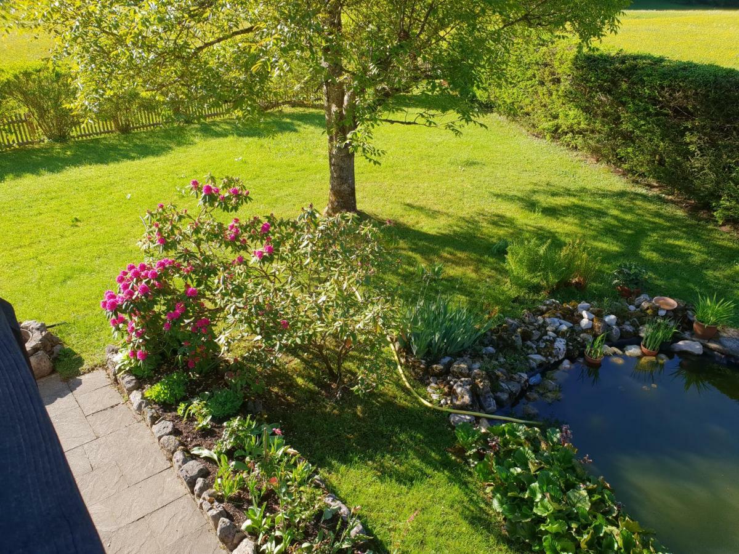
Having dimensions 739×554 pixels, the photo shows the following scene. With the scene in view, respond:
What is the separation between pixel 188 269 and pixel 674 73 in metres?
9.53

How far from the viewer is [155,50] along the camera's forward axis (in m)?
5.71

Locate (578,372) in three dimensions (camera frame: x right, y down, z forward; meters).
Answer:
(2.48, 1.13, 5.65)

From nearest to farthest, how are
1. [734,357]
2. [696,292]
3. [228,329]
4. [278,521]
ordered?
[278,521] → [228,329] → [734,357] → [696,292]

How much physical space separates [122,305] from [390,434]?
2.77 meters

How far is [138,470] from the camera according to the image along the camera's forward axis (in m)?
3.95

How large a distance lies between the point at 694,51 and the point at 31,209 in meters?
20.3

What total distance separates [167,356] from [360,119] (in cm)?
351

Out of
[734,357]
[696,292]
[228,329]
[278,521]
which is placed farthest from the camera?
[696,292]

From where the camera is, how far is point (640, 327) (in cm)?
618

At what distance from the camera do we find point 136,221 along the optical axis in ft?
27.9

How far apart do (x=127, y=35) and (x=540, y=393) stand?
647 centimetres

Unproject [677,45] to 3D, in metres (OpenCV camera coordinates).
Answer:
(11.19, -8.42, 17.28)

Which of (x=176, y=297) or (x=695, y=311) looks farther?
(x=695, y=311)

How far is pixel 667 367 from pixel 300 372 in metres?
4.48

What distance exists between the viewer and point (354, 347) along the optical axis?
4.73 meters

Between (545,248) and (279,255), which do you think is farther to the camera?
(545,248)

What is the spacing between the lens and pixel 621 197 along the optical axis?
33.2 ft

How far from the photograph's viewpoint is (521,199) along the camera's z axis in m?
9.92

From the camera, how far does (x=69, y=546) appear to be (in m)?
0.54

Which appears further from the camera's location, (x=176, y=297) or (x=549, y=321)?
(x=549, y=321)

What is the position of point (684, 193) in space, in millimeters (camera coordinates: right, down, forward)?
(6419, -1700, 9695)

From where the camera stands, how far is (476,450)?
14.0 feet
